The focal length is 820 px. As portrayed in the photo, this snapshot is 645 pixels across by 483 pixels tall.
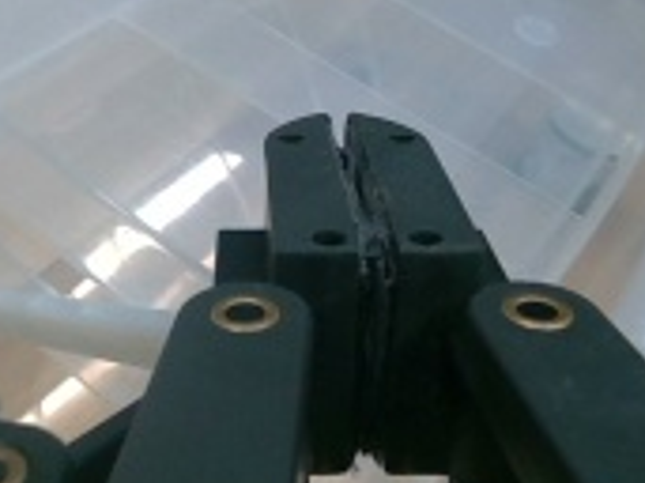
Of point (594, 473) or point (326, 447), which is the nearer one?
point (594, 473)

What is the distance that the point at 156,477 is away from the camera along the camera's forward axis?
58 millimetres

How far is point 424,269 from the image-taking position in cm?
8.5

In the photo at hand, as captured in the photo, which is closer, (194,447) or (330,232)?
(194,447)

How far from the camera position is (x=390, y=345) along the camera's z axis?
0.291 feet

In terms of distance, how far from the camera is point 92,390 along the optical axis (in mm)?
287

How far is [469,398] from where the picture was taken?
8.4 cm

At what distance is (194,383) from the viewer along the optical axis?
6.8 centimetres

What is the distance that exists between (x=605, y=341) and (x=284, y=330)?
0.03m

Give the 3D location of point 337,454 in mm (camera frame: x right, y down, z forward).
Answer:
(2, 23, 91)

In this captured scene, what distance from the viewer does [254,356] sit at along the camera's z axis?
72 mm

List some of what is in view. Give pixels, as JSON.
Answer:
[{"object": "box", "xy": [103, 88]}]

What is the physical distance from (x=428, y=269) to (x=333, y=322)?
11 mm

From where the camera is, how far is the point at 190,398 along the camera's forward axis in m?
0.07

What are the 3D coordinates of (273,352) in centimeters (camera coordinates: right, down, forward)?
(-0.4, 1.0, 7.3)
